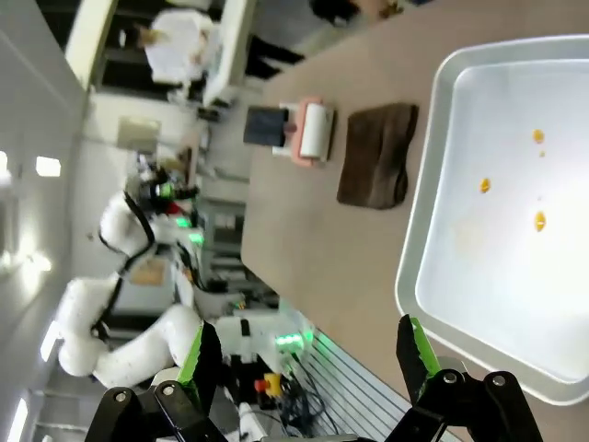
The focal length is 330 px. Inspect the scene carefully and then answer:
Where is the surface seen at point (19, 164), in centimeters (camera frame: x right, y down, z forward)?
(-278.7, -63.2, 256.0)

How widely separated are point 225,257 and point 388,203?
6.809 ft

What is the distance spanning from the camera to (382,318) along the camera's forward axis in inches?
19.34

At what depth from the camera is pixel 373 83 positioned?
0.549 metres

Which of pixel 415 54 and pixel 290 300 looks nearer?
pixel 415 54

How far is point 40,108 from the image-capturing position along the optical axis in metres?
2.917

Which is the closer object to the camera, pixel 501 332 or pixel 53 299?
pixel 501 332

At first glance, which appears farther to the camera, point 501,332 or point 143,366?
point 143,366

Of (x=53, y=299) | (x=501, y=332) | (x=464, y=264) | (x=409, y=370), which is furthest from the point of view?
(x=53, y=299)

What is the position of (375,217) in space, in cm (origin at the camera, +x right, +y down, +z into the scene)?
(13.0, -1.4, 53.0)

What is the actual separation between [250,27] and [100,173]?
15.638ft

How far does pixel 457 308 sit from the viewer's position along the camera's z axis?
36.6 centimetres

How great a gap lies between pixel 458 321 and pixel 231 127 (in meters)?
4.605

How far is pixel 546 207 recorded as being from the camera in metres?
0.274

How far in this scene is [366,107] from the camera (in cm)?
56.6

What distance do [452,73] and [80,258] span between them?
252.68 inches

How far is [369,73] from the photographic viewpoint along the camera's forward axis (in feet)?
1.843

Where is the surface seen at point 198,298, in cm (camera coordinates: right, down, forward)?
(-72.3, 54.6, 244.0)

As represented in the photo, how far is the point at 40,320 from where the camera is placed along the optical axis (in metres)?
3.220

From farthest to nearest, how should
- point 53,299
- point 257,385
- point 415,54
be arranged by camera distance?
point 53,299 → point 257,385 → point 415,54

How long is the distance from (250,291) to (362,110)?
2085mm

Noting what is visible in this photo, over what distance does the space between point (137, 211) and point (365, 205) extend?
24.83 inches

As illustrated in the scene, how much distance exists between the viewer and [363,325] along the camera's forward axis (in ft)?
1.737
